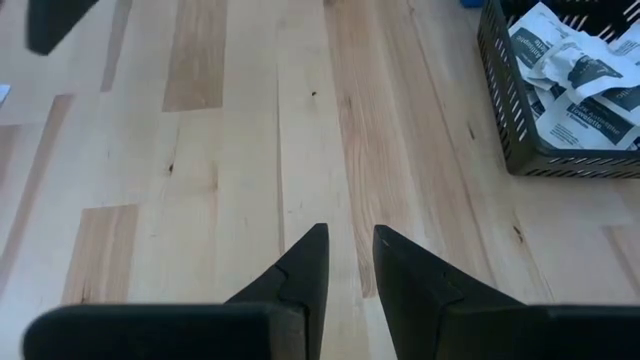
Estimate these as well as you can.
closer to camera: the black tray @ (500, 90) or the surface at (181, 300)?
The surface at (181, 300).

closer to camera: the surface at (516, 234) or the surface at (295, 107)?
The surface at (516, 234).

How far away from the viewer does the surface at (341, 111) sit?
It's 23.9 cm away.

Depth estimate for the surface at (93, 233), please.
About 20.3 cm from the camera.

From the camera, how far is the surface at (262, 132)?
Looks like 23.3 cm.

